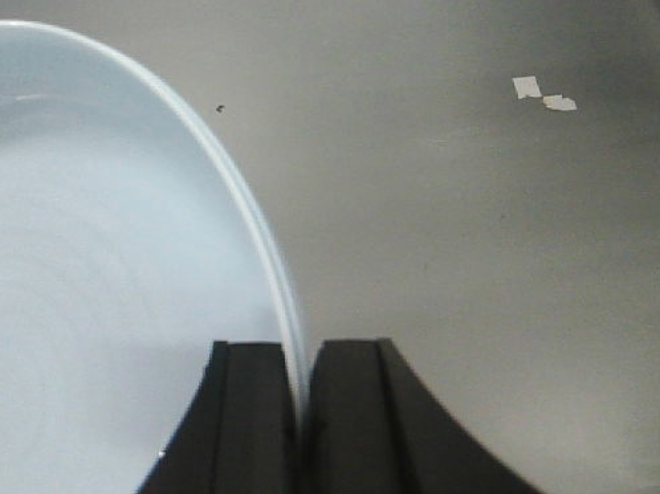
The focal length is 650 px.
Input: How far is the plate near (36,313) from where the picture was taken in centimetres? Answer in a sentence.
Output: I'd say 15.6 cm.
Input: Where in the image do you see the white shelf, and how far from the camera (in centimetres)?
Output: The camera can't see the white shelf from here.
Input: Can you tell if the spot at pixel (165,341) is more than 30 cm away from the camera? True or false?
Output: False.
